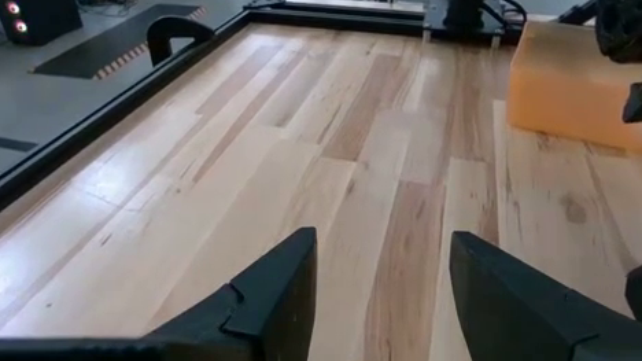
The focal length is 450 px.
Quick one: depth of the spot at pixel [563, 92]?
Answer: About 44.4 cm.
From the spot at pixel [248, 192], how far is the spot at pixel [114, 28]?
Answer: About 354.1 cm apart.
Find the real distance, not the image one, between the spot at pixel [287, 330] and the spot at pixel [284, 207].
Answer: Estimated: 30.4 cm.
